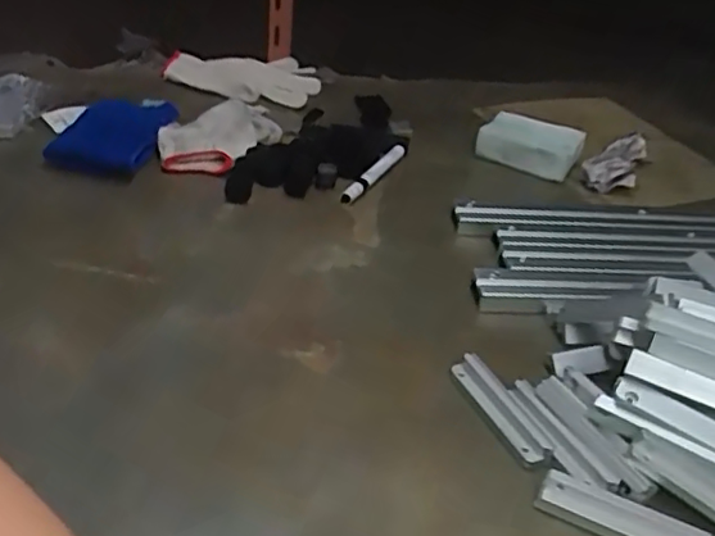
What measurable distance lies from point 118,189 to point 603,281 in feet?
1.581

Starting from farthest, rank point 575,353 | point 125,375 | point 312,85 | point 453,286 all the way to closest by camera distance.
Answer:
point 312,85 > point 453,286 > point 575,353 > point 125,375

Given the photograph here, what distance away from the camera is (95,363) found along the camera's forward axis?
0.534 meters

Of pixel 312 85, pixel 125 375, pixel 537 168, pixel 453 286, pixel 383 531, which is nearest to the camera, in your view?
pixel 383 531

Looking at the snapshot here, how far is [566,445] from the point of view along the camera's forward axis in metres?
0.494

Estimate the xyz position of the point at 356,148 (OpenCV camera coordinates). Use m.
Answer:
(-0.002, -0.145, 0.876)

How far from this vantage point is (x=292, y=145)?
2.907 ft

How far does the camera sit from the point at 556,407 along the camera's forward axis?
20.42 inches

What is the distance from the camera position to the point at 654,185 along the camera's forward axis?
84.7 cm

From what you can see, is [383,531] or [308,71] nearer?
[383,531]

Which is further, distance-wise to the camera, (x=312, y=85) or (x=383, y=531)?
(x=312, y=85)

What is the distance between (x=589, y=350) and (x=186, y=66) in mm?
716

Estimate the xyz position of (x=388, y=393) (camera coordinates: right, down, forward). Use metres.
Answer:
(0.023, 0.094, 0.547)

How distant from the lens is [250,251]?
0.692 meters

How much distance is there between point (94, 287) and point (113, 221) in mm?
100

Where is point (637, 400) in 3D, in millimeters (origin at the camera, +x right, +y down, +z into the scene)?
(185, 88, 490)

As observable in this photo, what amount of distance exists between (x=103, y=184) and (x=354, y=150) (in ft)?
0.975

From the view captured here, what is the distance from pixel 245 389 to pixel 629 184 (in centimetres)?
52.2

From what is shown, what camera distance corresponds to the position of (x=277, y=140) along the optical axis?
2.928 ft

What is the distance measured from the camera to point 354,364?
1.863 feet

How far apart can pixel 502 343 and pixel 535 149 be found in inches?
13.08

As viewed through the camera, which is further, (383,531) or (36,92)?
(36,92)

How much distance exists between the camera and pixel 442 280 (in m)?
0.679
